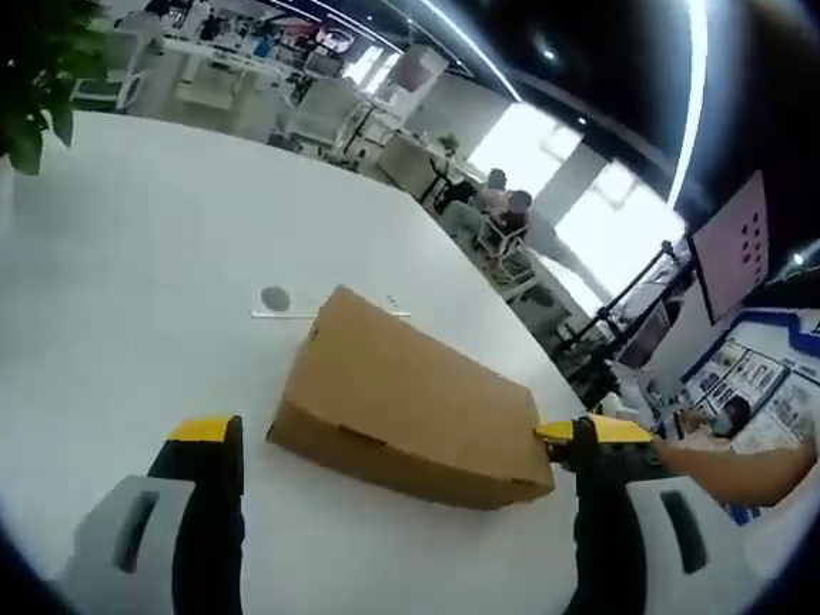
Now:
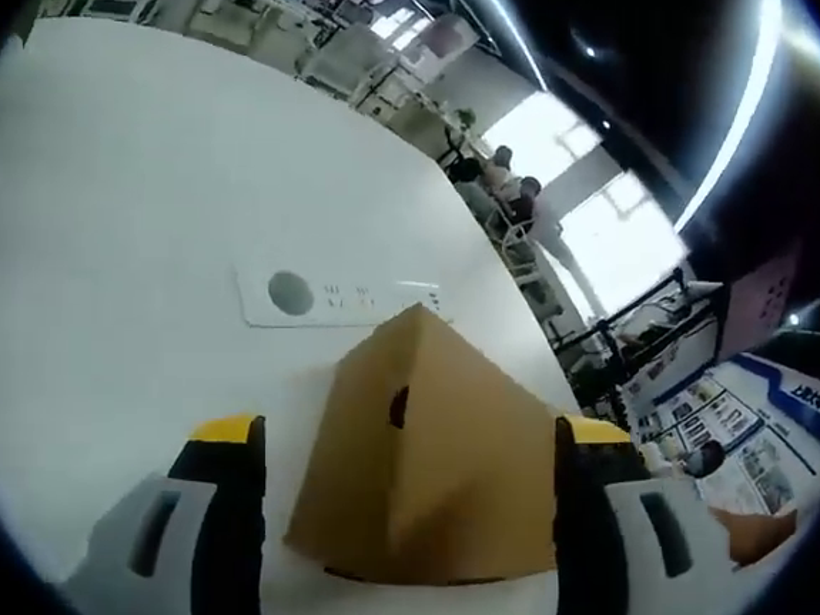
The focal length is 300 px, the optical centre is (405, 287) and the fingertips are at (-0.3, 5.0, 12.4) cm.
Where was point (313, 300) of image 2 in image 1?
[291, 303]
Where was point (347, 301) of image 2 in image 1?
[318, 302]
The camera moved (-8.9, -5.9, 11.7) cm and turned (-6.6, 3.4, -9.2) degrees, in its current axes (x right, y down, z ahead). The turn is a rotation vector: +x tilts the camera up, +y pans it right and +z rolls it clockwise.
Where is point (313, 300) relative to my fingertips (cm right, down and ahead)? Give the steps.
In image 1: (291, 303)
Lens distortion: small
With the camera's turn undone = (291, 303) rotated by (6.6, -3.4, 9.2) degrees = (271, 248)
Parallax in y = 248 − 300 = -52 px
Pixels from centre = 248 − 287 = -39 px
Depth = (focal length × move down − pixels from centre × move ahead) / parallax = (300 × (-5.9) − (-39) × 11.7) / (-52) = (-1770 − (-456.3)) / (-52) = -1313.7 / (-52) = 25.3 cm
Right of the camera ≈ -8.0 cm
Down from the camera ≈ 1.1 cm
Offset = (right, down, depth) − fingertips = (-8.0, 1.1, 25.3) − (-0.3, 5.0, 12.4) = (-7.7, -3.9, 12.9) cm
Would closing now pinch that exact spot? no
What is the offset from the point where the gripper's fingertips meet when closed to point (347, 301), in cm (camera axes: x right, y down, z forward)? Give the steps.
In image 1: (318, 302)
Lens distortion: small
With the camera's turn undone = (318, 302) rotated by (6.6, -3.4, 9.2) degrees = (300, 252)
Parallax in y = 252 − 301 = -49 px
Pixels from centre = 252 − 287 = -35 px
Depth = (focal length × move down − pixels from centre × move ahead) / parallax = (300 × (-5.9) − (-35) × 11.7) / (-49) = (-1770 − (-409.5)) / (-49) = -1360.5 / (-49) = 27.8 cm
Right of the camera ≈ -5.5 cm
Down from the camera ≈ 1.4 cm
Offset = (right, down, depth) − fingertips = (-5.5, 1.4, 27.8) − (-0.3, 5.0, 12.4) = (-5.2, -3.6, 15.4) cm
Would closing now pinch that exact spot? no
